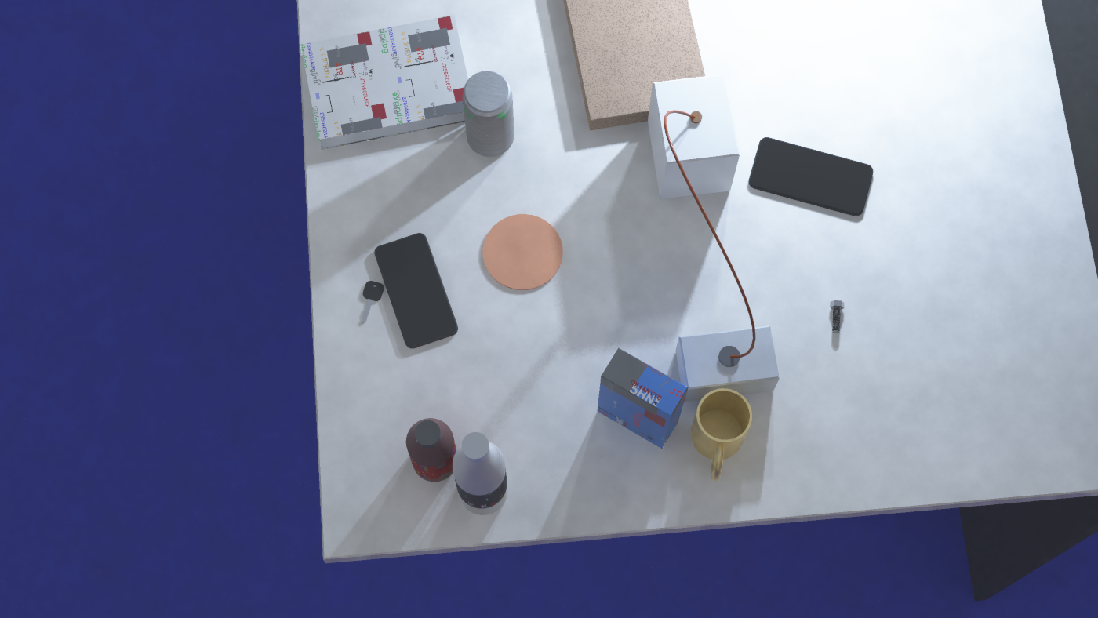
Q: Could you estimate how far the key at (372, 296) is from the camera, in cm? Reply in plain English.
A: The estimated depth of the key at (372, 296) from the camera is 213 centimeters.
Q: How far does the camera sit from the coaster at (522, 252), in cm? Reply in plain English.
A: The picture puts the coaster at (522, 252) at a depth of 214 centimeters.
Q: how far past point (1017, 355) is point (298, 121), depth-wise
[cm] Reply in plain English.
A: The depth gap between point (1017, 355) and the farther point (298, 121) is 103 centimeters.
Q: Based on this photo, what's the distance between the mug at (721, 427) and the phone at (811, 176), in cm? Reply in plain English.
A: The Euclidean distance from the mug at (721, 427) to the phone at (811, 176) measures 35 centimeters.
Q: Camera distance of the mug at (721, 427), in cm? Reply in plain English.
A: The depth at the mug at (721, 427) is 207 centimeters.
Q: depth of the phone at (811, 176)
[cm] Reply in plain English.
A: The distance between the lens and the phone at (811, 176) is 217 centimeters.
